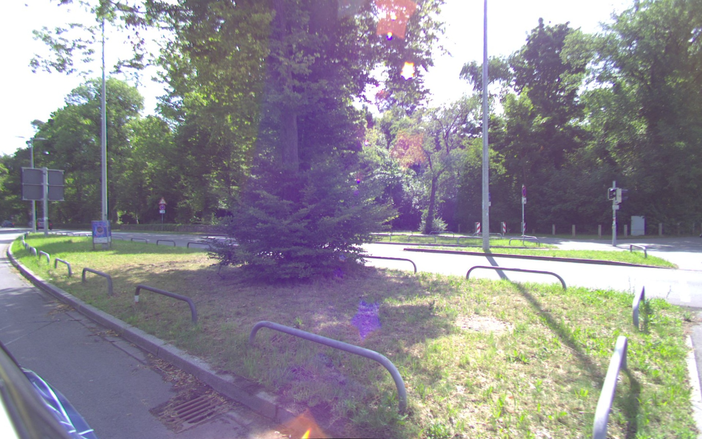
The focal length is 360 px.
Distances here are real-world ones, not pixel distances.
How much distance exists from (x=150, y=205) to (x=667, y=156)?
51.4 meters

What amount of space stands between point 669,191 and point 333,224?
1231 inches

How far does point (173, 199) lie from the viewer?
49447 mm

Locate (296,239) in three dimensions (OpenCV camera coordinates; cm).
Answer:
(-90, 37, 671)

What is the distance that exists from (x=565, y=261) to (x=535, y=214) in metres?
21.6

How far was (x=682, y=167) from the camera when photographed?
22721mm

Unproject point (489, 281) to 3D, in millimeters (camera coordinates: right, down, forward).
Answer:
(2911, 1242, 7357)

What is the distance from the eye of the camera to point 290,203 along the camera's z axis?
22.8ft

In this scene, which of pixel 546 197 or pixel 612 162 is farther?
pixel 612 162

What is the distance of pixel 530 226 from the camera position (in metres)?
32.8

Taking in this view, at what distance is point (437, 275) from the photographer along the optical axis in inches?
327

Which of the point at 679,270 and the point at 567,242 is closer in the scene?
the point at 679,270

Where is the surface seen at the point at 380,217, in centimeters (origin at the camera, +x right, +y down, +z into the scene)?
(76, -2, 806)

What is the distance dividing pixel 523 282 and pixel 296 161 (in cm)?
514

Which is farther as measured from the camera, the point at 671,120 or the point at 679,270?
the point at 671,120

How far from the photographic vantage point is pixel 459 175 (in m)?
29.5

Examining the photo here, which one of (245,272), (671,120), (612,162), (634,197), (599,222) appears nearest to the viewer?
(245,272)

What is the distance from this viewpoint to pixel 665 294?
19.8 ft

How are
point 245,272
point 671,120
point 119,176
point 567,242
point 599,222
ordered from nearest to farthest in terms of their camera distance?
point 245,272
point 567,242
point 671,120
point 599,222
point 119,176

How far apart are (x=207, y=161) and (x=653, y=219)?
3539 cm

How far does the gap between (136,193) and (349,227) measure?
49.1 metres

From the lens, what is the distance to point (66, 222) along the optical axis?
74.5m

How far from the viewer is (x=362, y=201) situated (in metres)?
8.43
